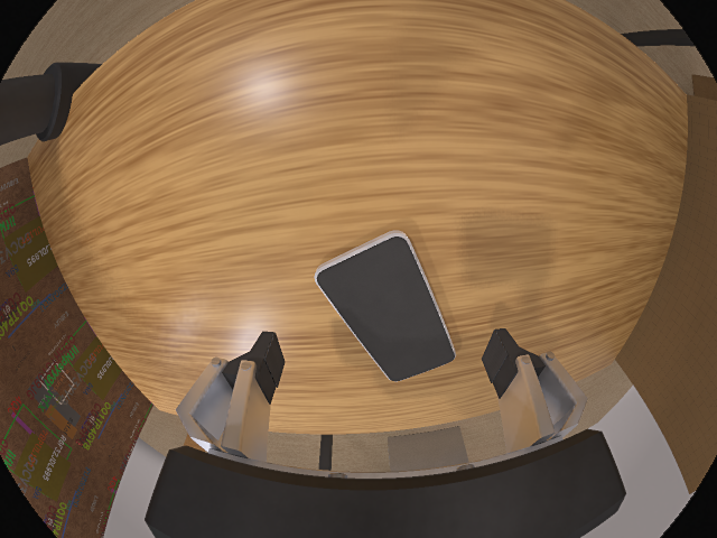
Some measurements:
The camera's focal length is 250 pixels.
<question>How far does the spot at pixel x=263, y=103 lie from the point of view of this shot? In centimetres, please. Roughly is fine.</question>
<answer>13 cm</answer>
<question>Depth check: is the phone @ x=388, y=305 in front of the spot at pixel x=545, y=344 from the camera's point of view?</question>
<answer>yep</answer>
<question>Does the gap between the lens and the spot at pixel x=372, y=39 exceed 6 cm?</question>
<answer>yep</answer>
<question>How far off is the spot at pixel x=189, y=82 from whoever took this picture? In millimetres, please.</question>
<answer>111 mm</answer>
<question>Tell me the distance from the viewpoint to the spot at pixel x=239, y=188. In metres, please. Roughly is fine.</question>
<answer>0.15 m</answer>
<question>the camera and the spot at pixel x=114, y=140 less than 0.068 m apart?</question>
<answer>nope</answer>
